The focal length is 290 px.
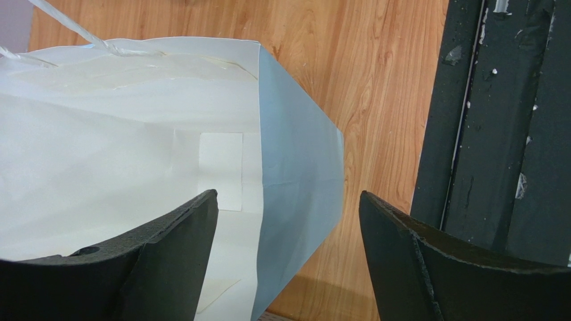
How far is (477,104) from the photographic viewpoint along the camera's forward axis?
324mm

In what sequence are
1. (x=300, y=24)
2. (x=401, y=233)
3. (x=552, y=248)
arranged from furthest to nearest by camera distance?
(x=300, y=24)
(x=552, y=248)
(x=401, y=233)

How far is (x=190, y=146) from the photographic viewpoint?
41.2 centimetres

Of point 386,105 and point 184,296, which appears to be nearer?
point 184,296

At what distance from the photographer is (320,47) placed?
37.9cm

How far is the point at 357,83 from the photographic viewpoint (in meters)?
0.364

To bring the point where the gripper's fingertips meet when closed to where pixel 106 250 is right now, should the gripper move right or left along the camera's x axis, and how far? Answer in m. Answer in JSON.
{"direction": "left", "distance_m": 0.046}

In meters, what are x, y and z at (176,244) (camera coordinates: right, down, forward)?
(-0.037, 0.027, 0.095)

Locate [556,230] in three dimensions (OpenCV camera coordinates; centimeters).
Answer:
(27.5, 6.9, 29.5)

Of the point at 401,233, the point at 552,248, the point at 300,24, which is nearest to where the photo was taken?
the point at 401,233

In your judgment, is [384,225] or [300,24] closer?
[384,225]

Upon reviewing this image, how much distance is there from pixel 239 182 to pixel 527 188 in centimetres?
34.0

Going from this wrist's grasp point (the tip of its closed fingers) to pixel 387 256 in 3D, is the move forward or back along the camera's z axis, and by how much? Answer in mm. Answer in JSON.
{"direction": "back", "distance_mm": 44}

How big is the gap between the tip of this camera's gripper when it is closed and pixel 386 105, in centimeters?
25.3

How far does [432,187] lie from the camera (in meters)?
0.339

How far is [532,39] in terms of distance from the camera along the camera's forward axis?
0.307 m

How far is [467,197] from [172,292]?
0.333 meters

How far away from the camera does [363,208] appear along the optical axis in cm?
13.9

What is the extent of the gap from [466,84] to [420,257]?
326mm

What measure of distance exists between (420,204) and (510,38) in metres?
0.207

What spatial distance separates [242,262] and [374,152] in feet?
0.768

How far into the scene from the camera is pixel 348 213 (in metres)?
0.365

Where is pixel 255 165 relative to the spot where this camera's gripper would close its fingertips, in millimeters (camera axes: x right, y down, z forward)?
(-46, -16, 254)

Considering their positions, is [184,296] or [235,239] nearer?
[184,296]

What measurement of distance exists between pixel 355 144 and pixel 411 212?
106 mm

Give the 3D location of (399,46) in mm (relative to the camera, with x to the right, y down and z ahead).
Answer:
(134, -143, 351)

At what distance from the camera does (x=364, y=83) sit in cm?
36.2
